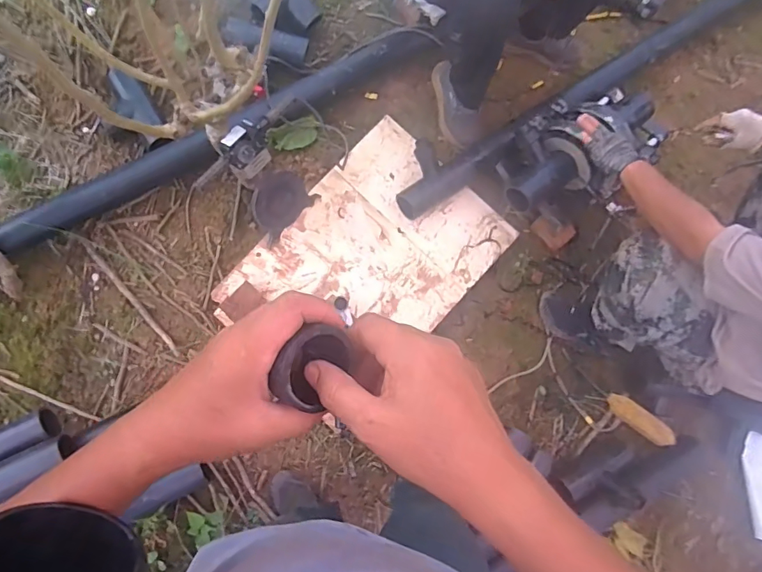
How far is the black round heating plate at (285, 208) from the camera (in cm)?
133.3
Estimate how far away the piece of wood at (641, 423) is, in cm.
133.0
